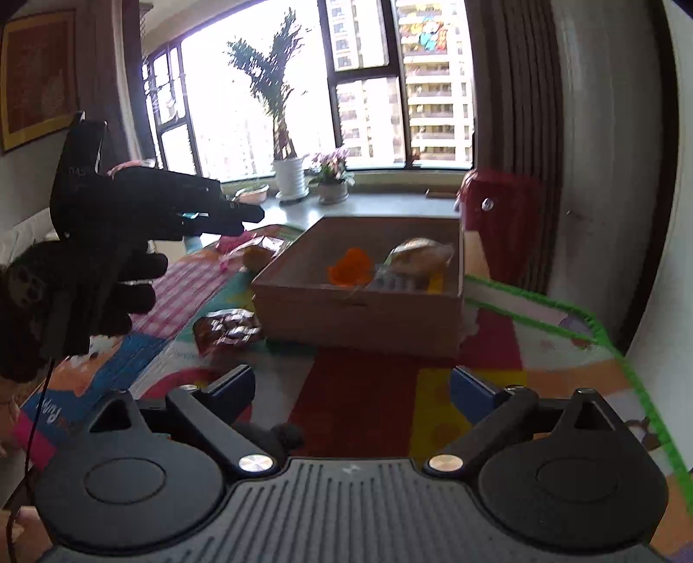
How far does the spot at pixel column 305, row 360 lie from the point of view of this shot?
303 mm

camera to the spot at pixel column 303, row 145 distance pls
2954 mm

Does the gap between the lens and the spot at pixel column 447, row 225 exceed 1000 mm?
no

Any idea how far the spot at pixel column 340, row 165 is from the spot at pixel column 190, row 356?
2802 mm

